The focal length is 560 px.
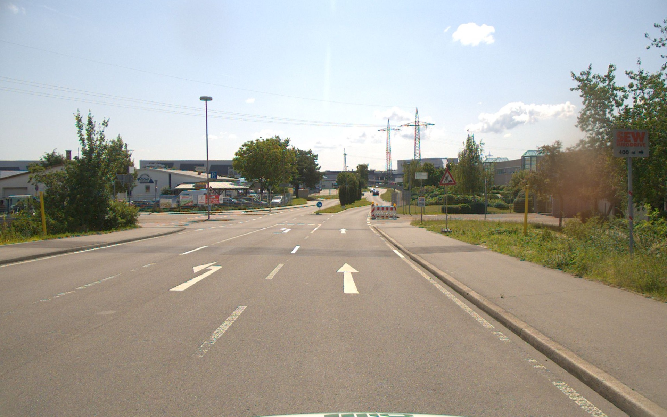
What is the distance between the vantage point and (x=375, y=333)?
268 inches

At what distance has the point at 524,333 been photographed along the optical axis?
6.79 meters

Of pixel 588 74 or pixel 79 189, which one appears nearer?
pixel 588 74

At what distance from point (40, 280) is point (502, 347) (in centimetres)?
929

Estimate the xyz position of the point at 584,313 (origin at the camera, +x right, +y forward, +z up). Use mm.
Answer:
(3267, 7456, -1378)

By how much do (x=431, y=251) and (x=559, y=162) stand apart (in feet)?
79.8

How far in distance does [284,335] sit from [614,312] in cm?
430

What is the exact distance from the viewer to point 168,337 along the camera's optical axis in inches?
254

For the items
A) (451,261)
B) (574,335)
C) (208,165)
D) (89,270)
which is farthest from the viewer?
(208,165)

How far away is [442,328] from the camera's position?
7115 millimetres

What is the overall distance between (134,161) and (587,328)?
5042 cm

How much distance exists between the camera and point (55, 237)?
21.5 m

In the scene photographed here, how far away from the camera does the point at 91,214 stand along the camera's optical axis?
2646cm

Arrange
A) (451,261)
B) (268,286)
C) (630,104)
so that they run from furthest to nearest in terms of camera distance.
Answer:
(630,104)
(451,261)
(268,286)

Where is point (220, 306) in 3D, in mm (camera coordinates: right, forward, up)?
(-1773, 8401, -1446)

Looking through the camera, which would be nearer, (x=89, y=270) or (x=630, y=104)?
(x=89, y=270)

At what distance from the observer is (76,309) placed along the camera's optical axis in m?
8.17

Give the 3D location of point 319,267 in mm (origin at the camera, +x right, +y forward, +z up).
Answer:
(-475, 13803, -1449)

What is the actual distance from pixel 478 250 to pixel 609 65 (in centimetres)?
604

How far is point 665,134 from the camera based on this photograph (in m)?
14.8

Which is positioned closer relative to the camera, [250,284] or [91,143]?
[250,284]

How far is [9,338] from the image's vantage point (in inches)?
255

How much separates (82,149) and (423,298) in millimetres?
21976
